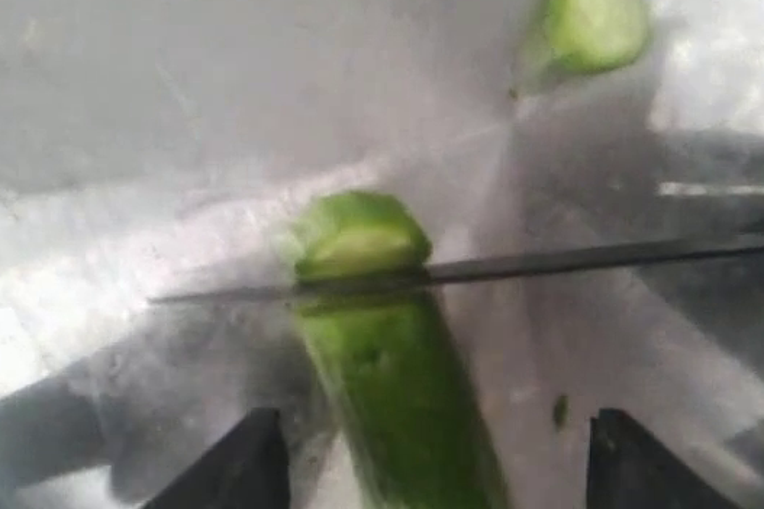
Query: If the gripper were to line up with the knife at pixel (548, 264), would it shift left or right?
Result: right
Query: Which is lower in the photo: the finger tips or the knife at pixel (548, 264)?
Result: The finger tips
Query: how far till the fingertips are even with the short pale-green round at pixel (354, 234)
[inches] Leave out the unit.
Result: 1
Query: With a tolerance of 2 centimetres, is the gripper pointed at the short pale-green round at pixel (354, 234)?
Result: Nope
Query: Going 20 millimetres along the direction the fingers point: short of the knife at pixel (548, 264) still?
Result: Yep
